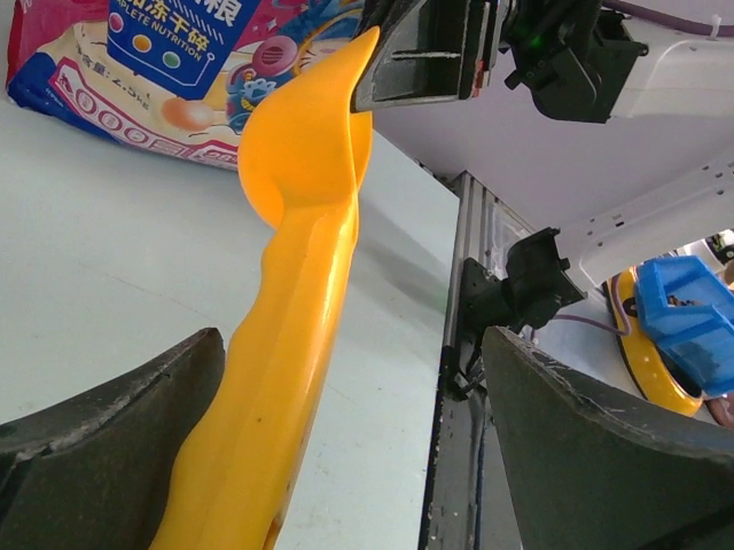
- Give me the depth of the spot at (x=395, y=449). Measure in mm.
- 462 millimetres
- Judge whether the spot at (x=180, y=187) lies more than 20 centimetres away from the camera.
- yes
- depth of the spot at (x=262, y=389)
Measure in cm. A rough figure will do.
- 11 centimetres
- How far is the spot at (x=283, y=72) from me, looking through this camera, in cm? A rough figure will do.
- 35 centimetres
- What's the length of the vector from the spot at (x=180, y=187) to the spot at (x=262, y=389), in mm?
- 400 millimetres
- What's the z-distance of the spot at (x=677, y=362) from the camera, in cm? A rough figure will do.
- 90 centimetres
